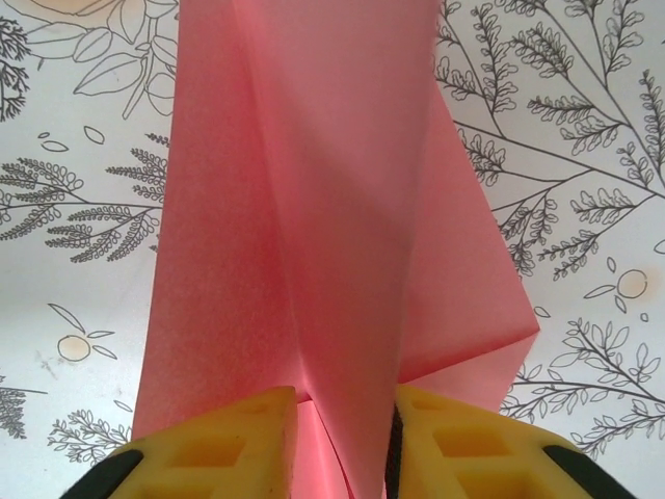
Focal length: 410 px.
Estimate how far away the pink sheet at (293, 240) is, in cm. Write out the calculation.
Real size ≈ 9.3 cm
Opposite edges: (163, 226), (511, 265)
Size in pixels = √((511 - 163)² + (265 - 226)²) = 350 px
Depth = focal length · real size / size in pixels = 410 · 9.3 / 350 = 10.9 cm
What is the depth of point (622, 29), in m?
0.103
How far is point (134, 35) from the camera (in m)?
0.096
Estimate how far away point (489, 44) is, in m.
0.102
